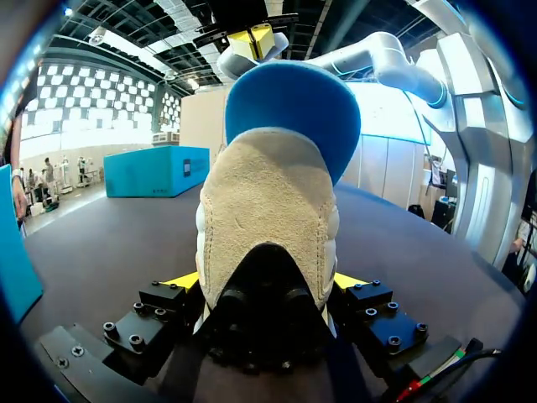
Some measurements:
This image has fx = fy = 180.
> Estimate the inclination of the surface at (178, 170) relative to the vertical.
0°
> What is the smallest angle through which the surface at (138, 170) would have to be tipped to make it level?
89°
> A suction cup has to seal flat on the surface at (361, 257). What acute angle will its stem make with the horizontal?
90°
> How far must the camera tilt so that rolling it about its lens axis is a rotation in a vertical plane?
16°
